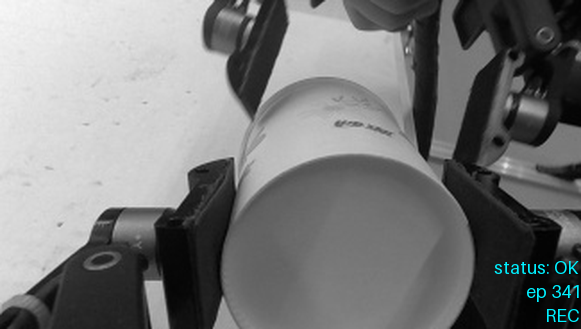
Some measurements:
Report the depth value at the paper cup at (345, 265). Roughly 3.0 inches
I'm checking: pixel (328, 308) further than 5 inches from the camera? No
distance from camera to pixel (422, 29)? Roughly 7.7 inches
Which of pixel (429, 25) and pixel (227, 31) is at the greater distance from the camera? Pixel (429, 25)
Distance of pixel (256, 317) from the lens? Roughly 3.2 inches
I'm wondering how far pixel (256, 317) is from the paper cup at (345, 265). Roughly 0.9 inches
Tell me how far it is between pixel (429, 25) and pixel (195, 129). Roughly 6.5 inches
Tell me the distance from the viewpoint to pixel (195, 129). Roughly 10.8 inches
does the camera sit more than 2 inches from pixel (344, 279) Yes
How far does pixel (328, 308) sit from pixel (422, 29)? Roughly 6.4 inches
